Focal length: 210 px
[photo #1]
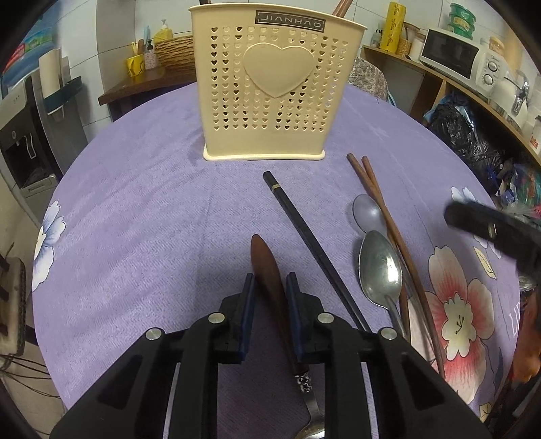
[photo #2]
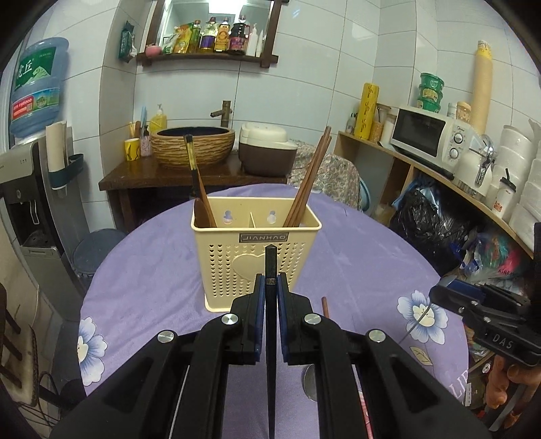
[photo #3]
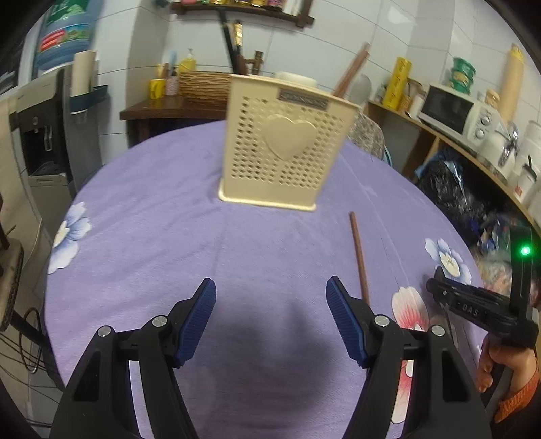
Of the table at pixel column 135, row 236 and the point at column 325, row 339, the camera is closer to the point at column 325, row 339.
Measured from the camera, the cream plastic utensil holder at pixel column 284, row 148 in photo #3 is 21 centimetres away.
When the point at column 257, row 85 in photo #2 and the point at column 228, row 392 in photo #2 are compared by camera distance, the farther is the point at column 257, row 85 in photo #2.
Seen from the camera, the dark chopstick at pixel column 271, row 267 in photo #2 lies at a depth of 12 centimetres.
